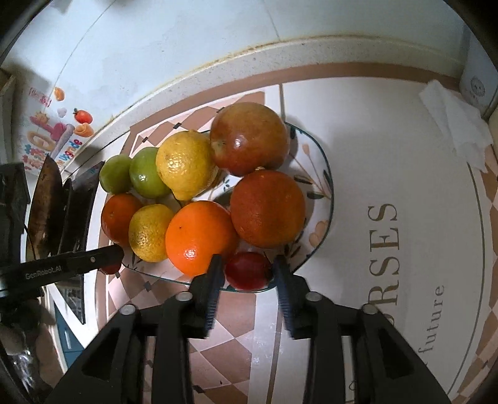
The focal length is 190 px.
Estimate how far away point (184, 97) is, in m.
0.279
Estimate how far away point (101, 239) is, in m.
0.280
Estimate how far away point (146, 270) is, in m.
0.180
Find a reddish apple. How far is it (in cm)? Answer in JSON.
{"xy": [248, 271], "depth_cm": 12.1}
